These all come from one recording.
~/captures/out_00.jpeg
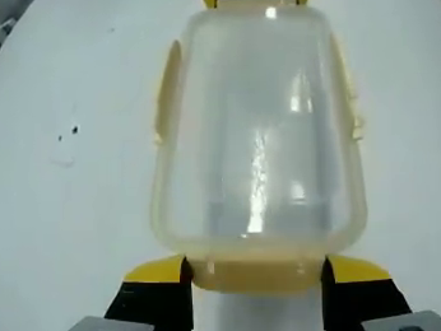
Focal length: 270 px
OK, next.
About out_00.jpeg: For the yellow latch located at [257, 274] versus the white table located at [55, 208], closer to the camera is the yellow latch.
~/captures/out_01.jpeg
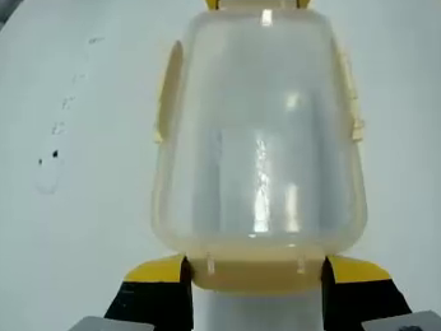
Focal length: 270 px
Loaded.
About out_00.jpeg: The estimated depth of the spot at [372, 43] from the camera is 11.3 in.
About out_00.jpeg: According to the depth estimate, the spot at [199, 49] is 8.3 in from the camera.
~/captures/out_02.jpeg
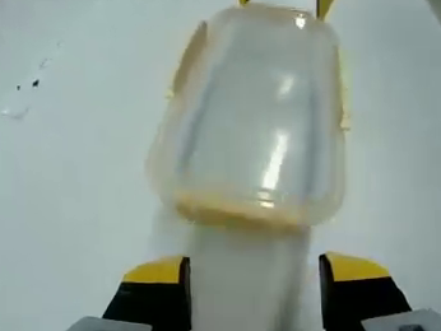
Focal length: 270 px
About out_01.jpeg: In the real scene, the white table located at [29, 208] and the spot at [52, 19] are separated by 18.2 in, point to point.
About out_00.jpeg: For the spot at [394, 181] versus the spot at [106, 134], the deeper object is the spot at [106, 134].
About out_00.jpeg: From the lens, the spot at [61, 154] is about 14.1 in away.
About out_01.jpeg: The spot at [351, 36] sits 11.1 in from the camera.
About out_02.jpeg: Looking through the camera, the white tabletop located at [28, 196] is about 8.6 in away.
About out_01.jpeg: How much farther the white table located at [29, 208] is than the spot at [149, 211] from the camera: 1.6 in.
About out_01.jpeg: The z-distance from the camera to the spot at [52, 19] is 19.2 in.
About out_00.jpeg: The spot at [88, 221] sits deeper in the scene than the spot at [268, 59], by 4.3 in.
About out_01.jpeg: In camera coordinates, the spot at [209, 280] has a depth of 4.6 in.
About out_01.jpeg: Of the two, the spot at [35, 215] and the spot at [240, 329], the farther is the spot at [35, 215].
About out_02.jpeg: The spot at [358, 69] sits 10.5 in from the camera.
